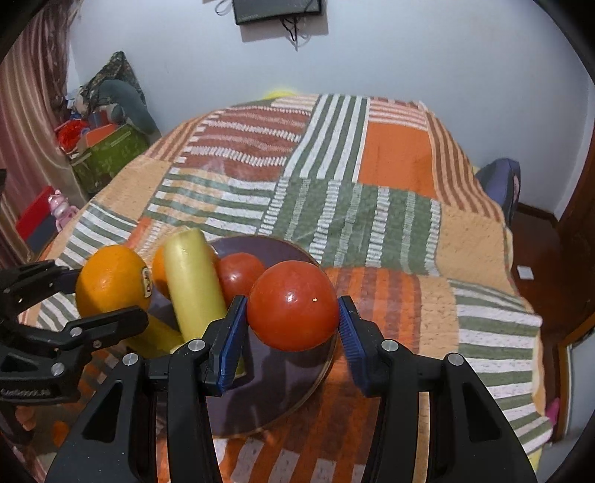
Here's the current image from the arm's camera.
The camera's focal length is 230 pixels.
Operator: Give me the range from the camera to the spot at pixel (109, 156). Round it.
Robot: about 99 centimeters
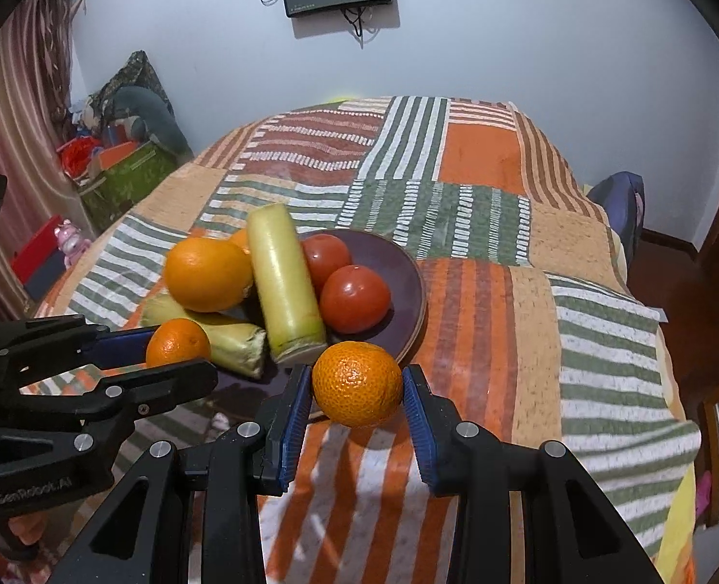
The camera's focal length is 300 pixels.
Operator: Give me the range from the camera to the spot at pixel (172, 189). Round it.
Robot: about 38 centimeters
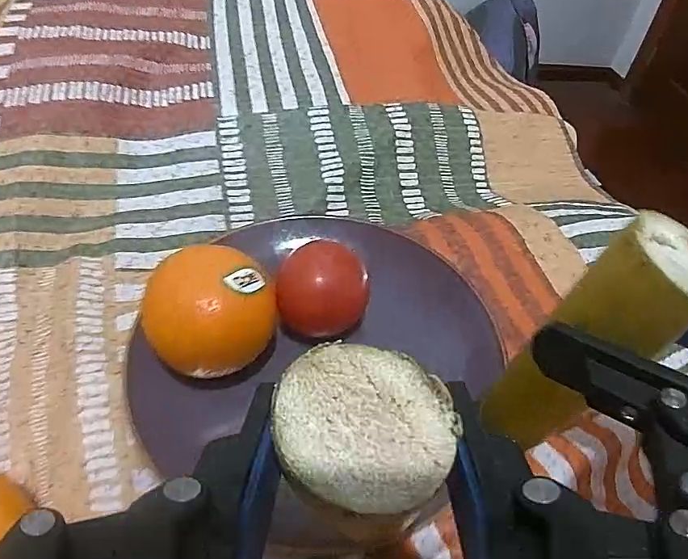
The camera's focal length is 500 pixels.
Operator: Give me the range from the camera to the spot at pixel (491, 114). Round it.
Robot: about 43 centimeters
